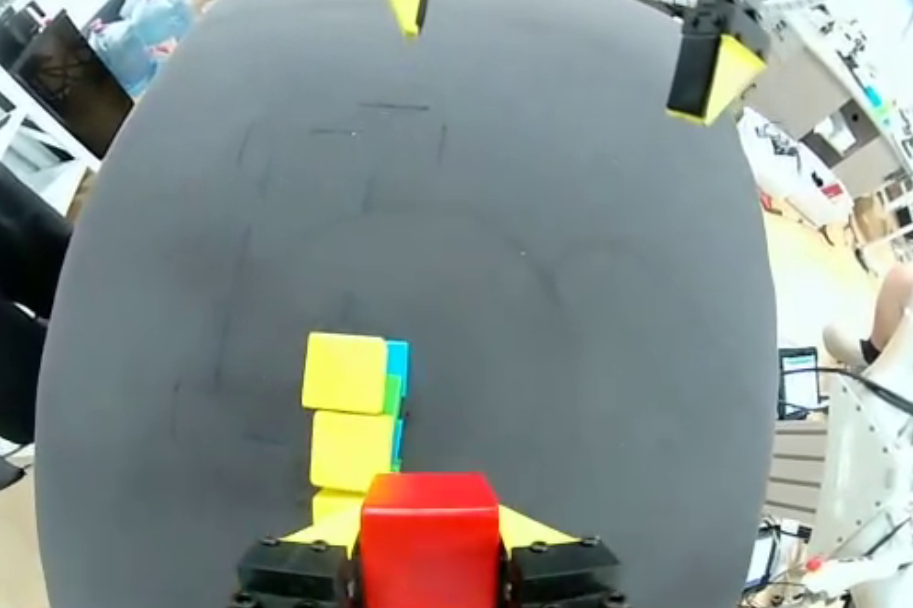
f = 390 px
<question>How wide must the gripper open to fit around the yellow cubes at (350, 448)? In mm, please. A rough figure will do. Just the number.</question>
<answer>35</answer>
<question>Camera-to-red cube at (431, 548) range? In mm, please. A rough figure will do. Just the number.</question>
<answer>82</answer>
